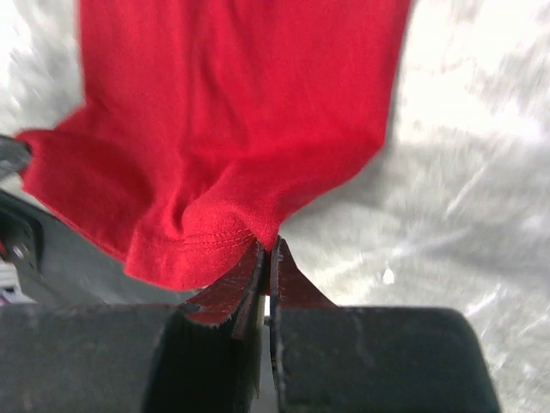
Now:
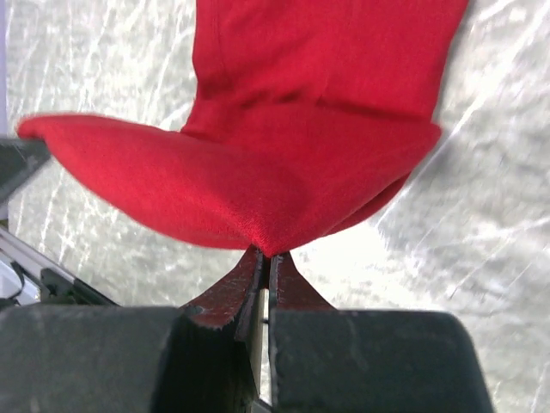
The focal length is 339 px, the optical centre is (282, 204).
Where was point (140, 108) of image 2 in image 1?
out of view
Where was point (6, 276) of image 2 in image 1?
out of view
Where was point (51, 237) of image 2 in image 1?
out of view
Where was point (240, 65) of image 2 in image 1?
out of view
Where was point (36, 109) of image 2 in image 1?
out of view
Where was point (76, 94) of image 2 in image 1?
out of view
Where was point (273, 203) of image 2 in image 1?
moved
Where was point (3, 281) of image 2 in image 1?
out of view
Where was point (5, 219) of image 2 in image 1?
out of view
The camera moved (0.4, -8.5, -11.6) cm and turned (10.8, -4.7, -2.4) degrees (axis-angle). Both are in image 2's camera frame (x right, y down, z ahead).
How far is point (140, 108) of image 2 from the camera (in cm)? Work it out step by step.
In image 1: out of view, so can't triangulate
Depth ≈ 40.6 cm
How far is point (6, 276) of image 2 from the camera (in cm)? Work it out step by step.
In image 1: out of view, so can't triangulate
Depth ≈ 63.7 cm
